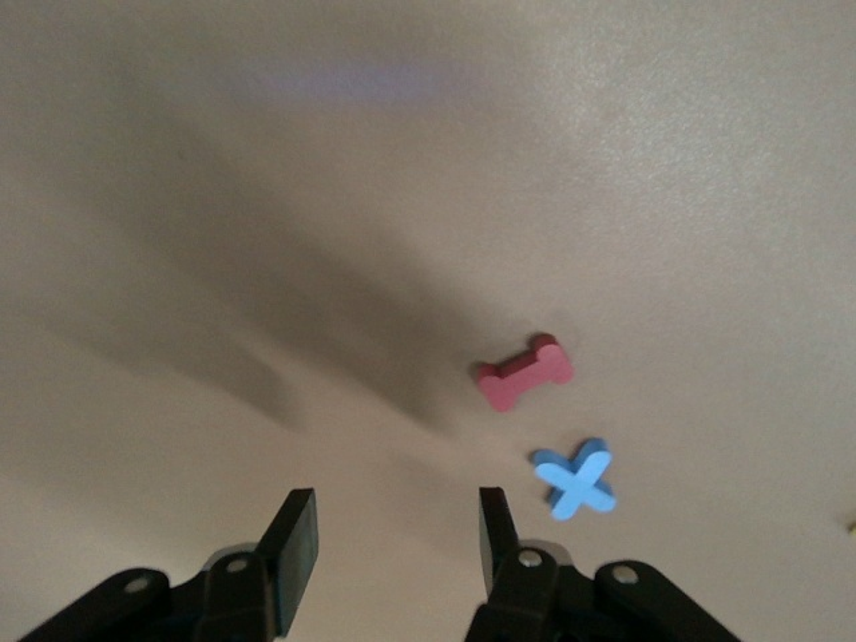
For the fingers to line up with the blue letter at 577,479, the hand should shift 68mm right.
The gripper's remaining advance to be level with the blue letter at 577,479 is 35mm.
